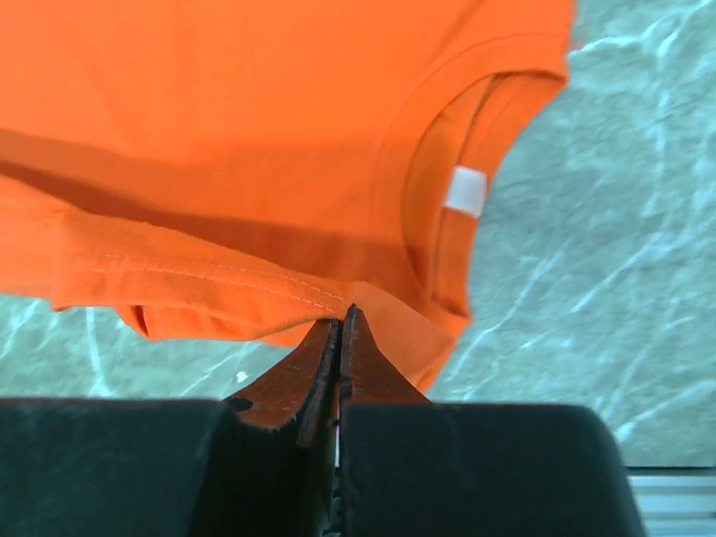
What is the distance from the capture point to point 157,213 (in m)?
0.270

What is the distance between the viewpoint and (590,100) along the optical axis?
0.293 meters

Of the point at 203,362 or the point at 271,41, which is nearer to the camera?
the point at 271,41

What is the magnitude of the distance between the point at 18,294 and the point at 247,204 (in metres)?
0.142

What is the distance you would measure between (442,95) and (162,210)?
0.585 ft

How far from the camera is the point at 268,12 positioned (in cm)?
24.8

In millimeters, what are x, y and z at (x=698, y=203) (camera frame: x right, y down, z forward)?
(246, -47, 330)

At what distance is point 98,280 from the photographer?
0.745 ft

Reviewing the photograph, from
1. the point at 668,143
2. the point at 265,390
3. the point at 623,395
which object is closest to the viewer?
the point at 265,390

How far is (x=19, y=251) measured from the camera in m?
0.250

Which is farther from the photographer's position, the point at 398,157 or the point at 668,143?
the point at 668,143

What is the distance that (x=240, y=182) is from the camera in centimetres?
27.2

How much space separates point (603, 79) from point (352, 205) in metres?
0.180

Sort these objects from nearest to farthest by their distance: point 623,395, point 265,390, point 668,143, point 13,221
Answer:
point 265,390 < point 13,221 < point 668,143 < point 623,395

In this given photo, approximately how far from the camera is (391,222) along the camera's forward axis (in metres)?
0.287

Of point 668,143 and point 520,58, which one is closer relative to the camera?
point 520,58

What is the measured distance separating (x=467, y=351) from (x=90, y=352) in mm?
252

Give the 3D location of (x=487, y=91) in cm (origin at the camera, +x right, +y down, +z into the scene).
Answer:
(7.8, -10.6, 27.5)

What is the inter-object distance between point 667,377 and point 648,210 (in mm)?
148

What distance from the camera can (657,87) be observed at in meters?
0.298

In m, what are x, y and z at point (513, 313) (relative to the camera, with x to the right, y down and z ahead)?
(0.112, 0.032, 0.333)

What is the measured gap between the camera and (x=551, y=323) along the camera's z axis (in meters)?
0.341

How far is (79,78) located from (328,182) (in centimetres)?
14.4
